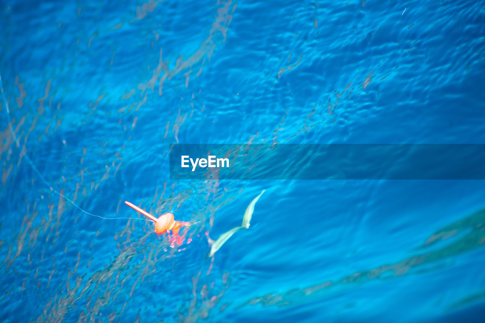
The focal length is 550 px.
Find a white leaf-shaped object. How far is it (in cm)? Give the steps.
Location: (249, 211)
Edges: (242, 227), (263, 189)
Apparent size = sqrt((263 - 242)^2 + (227 - 189)^2) = 43 px
Physical size: about 9.2 cm
Depth = focal length * physical size / apparent size = 550 * 9.2 / 43 = 117.7 cm
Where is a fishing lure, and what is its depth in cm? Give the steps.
Location: (161, 220)
Edges: (124, 203), (180, 229)
Apparent size = sqrt((180 - 124)^2 + (229 - 203)^2) = 62 px
Physical size: about 13.5 cm
Depth = focal length * physical size / apparent size = 550 * 13.5 / 62 = 119.8 cm
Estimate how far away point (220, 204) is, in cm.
123.9
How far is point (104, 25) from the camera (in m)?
1.342
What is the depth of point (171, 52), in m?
1.392
